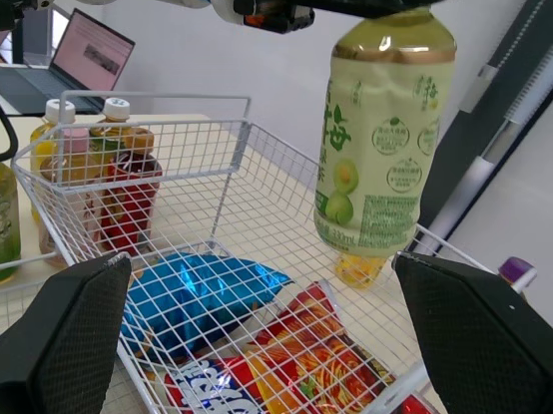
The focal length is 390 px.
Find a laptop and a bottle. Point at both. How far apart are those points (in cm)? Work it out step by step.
Laptop: pixel (92, 54), depth ≈ 114.1 cm
Bottle: pixel (391, 64), depth ≈ 16.5 cm
Offset across the image ≈ 66.0 cm
Depth offset = 114.1 − 16.5 = 97.6 cm
Straight-line distance = √(offset across the image² + depth offset²) = √(66.0² + 97.6²) = 117.8 cm
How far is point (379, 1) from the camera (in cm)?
16.2
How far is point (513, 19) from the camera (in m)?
0.592
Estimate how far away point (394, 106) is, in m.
0.174
